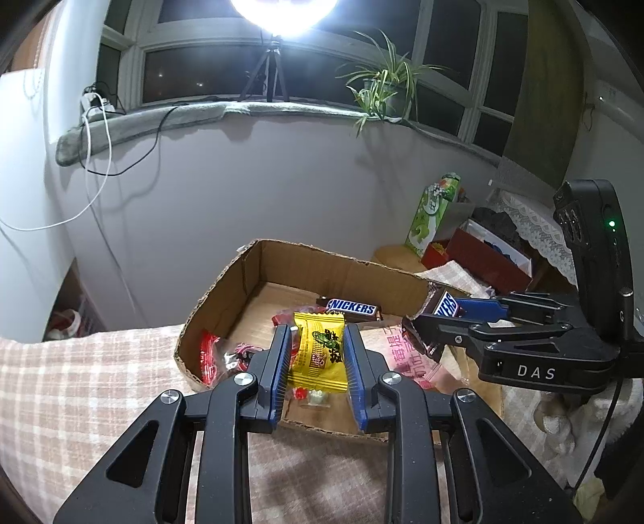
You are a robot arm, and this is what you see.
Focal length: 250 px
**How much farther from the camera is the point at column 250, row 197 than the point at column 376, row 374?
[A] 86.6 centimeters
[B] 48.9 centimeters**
B

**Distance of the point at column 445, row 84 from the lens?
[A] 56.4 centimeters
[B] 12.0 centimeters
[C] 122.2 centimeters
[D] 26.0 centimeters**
C

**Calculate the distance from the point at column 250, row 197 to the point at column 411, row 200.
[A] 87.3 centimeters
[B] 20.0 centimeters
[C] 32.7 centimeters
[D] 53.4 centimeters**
D

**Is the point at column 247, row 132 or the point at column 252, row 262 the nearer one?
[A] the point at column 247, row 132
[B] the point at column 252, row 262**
B

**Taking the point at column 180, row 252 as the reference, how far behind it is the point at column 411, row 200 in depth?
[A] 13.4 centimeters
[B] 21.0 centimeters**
B

